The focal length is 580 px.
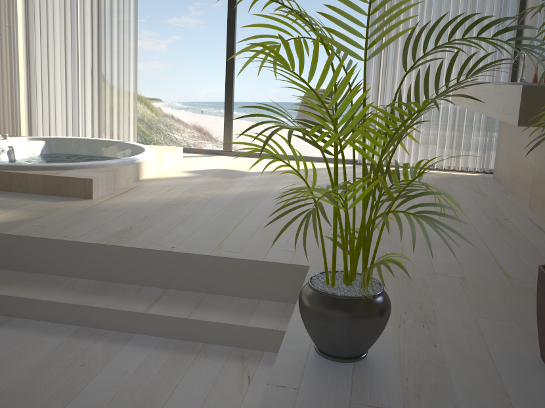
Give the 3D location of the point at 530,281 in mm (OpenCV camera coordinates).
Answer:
(1036, 309, 2383)

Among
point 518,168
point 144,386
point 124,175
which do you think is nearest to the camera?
point 144,386

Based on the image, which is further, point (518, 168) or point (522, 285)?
point (518, 168)

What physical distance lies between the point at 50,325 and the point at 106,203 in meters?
1.10

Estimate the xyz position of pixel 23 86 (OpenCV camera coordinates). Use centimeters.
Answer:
(-246, -116, 563)

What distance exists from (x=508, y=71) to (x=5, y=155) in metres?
4.13

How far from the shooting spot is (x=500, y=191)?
14.1ft

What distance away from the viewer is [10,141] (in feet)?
15.4

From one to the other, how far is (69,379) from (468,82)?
3195mm

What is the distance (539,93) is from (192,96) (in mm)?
13315

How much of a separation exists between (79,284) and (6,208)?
0.87m

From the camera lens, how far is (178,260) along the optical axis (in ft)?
8.27

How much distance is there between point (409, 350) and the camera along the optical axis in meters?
1.72

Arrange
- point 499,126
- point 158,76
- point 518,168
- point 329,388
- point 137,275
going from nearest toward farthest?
point 329,388 < point 137,275 < point 518,168 < point 499,126 < point 158,76

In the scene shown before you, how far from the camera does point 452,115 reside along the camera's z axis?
16.3ft

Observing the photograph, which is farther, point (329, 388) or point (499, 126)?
point (499, 126)

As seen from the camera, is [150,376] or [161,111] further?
[161,111]

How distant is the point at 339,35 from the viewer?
142 centimetres

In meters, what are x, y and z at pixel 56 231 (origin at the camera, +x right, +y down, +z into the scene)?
(-1.02, 0.13, 2.74)

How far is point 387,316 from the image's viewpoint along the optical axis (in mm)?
1594

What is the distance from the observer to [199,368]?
82.0 inches

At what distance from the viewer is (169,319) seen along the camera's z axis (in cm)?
228

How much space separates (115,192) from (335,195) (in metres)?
2.43
